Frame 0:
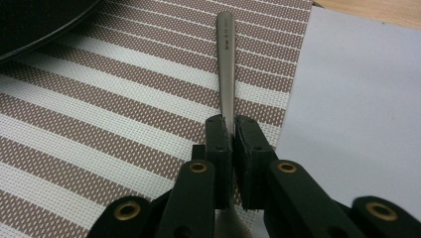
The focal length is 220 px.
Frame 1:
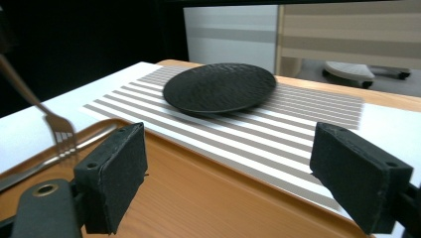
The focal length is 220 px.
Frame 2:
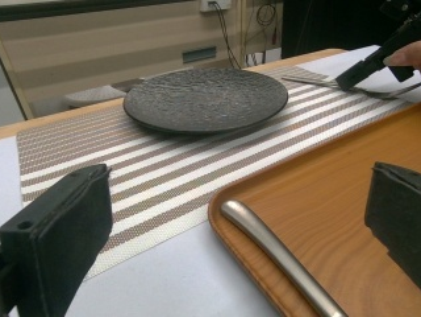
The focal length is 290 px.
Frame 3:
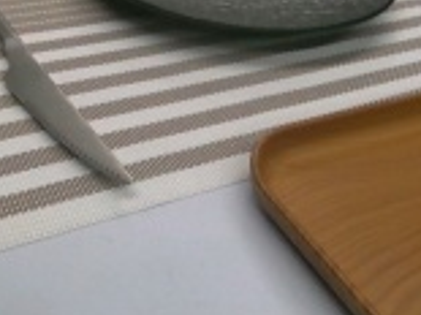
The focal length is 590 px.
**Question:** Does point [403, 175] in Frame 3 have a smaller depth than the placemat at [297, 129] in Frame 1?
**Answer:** Yes.

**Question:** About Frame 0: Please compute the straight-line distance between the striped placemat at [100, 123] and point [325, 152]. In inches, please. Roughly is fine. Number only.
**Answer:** 5

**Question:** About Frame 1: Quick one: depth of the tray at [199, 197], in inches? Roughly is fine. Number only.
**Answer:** 9

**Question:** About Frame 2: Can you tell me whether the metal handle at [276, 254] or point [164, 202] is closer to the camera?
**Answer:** metal handle at [276, 254]

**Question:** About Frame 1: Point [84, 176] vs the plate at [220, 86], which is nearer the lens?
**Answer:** point [84, 176]

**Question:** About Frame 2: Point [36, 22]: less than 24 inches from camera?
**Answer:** No.

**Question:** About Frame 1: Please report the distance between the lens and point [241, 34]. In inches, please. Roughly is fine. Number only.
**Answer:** 57

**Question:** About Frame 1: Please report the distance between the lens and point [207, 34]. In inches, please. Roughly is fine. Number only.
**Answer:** 63

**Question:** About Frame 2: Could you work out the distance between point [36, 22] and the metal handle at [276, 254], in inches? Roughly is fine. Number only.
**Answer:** 53

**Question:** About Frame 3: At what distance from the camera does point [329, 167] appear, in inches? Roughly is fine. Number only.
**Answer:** 10

